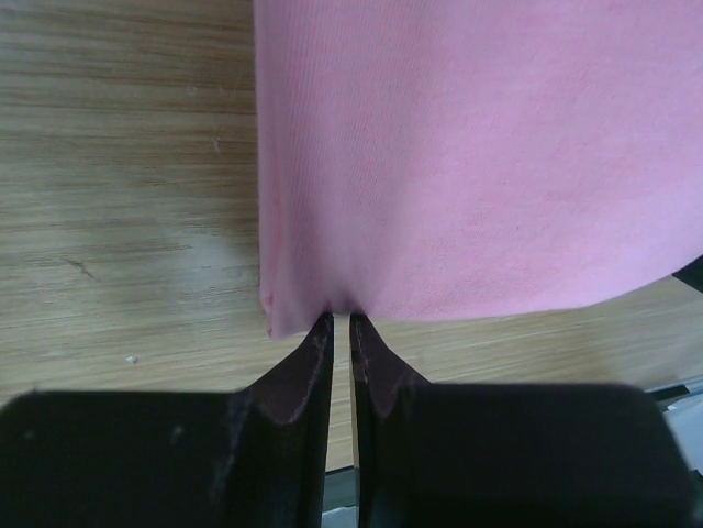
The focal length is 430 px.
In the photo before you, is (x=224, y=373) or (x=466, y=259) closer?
(x=466, y=259)

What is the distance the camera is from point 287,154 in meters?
0.09

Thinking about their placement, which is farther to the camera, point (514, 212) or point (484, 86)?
point (514, 212)

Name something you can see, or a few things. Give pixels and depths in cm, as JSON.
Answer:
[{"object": "pink fabric", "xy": [472, 166], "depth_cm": 10.8}]

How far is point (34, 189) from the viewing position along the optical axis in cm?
8.3

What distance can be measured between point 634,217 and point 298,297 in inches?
4.55

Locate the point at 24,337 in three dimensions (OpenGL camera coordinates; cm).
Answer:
(-8.7, -1.9, -11.3)

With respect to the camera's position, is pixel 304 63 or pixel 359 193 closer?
pixel 304 63

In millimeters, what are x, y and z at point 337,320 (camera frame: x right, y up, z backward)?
(-5, -18, -147)

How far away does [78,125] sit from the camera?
76mm

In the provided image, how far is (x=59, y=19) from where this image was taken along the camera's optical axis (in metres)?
0.06

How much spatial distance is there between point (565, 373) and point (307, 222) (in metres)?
0.26

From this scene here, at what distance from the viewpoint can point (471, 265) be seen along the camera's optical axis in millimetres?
139

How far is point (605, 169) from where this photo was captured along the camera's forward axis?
123 mm

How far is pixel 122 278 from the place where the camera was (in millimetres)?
108

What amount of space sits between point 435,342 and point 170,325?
0.372ft

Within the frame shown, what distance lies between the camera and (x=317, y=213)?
105mm

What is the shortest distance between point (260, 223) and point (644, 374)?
0.40 m
